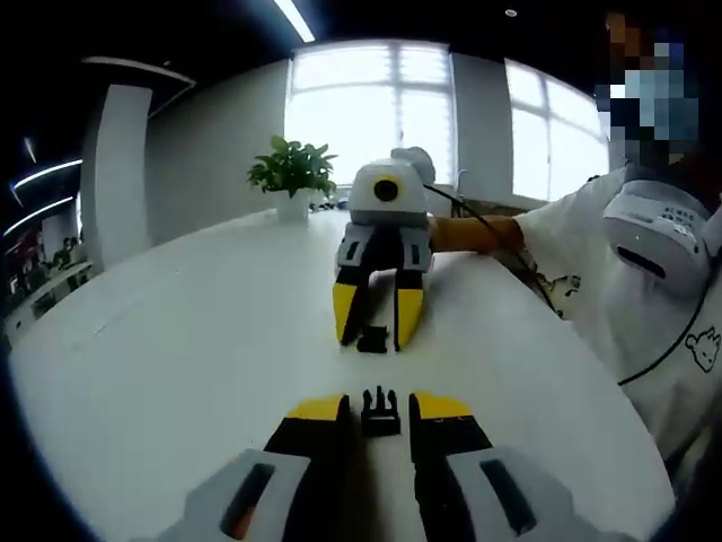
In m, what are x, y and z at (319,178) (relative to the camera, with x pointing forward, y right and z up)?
(0.880, -0.210, 0.425)

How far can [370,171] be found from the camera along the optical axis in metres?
0.203

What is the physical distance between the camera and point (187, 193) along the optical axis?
2.065 meters

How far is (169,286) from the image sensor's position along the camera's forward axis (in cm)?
28.5

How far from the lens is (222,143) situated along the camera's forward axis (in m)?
1.925

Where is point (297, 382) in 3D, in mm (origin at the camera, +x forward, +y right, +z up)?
(138, -48, -62)

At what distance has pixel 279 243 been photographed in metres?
0.505

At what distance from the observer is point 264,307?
0.229m

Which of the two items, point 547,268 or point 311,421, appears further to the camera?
point 547,268

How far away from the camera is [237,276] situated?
31.6 cm

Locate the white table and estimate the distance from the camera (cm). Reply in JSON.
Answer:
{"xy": [170, 340], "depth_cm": 16.2}

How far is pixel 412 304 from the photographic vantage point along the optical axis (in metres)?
0.186

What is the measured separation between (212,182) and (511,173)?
3266 mm

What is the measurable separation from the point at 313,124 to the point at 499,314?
8.408 ft

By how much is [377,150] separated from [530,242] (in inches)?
85.37

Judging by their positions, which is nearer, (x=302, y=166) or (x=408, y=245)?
(x=408, y=245)

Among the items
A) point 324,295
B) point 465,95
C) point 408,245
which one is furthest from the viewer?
point 465,95

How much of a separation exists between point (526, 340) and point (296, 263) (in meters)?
0.327

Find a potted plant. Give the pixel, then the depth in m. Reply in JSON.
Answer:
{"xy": [296, 175], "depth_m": 0.834}

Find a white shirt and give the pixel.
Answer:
(608,322)
